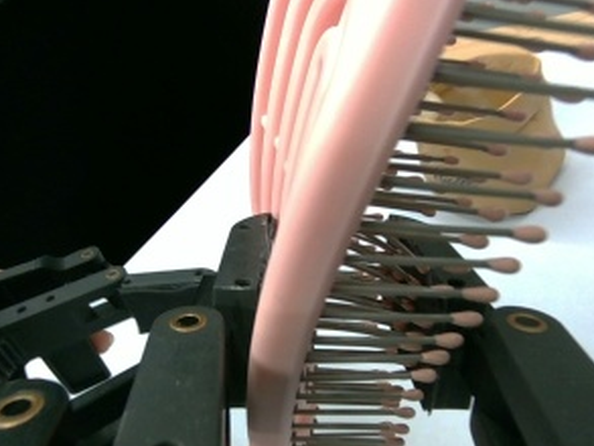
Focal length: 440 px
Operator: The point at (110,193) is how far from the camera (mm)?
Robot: Roughly 1198 mm
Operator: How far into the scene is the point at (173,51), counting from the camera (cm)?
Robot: Roughly 128.7 cm
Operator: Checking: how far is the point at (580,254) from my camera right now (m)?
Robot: Roughly 0.232 m
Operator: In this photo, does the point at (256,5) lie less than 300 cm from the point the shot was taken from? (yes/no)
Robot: Yes
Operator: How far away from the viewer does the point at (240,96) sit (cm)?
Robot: Roughly 149.4 cm
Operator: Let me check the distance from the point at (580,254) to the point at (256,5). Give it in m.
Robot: Roughly 1.465 m
